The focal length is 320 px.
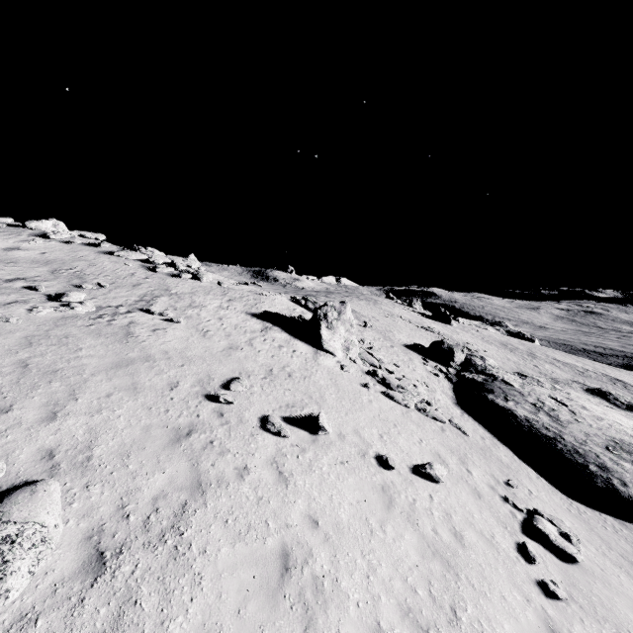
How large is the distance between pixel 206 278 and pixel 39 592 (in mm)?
20307

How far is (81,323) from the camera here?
12.9 meters

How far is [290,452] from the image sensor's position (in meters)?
9.34

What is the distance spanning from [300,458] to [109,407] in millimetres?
5511

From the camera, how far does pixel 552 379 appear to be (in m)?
32.2

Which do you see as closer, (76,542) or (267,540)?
(76,542)

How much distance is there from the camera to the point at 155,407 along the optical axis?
9305 millimetres

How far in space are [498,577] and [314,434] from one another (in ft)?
19.3

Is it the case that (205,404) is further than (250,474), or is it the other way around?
(205,404)

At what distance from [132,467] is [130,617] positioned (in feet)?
9.94

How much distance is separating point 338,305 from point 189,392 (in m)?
11.7

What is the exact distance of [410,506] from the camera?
8.96m

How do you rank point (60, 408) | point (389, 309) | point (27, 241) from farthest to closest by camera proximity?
point (389, 309)
point (27, 241)
point (60, 408)

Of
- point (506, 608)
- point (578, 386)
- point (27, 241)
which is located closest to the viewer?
point (506, 608)

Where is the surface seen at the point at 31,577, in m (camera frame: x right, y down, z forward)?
(-4.30, 3.92, 4.77)

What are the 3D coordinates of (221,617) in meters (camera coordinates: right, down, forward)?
(-1.51, 4.76, 5.00)

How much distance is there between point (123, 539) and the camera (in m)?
5.66

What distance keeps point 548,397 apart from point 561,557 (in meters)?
15.0

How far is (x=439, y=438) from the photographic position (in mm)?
13984

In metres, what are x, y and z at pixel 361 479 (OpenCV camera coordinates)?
(1.33, 4.80, 9.34)

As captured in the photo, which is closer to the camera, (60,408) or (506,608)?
(506,608)

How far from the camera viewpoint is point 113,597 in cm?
483

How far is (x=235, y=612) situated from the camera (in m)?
5.12
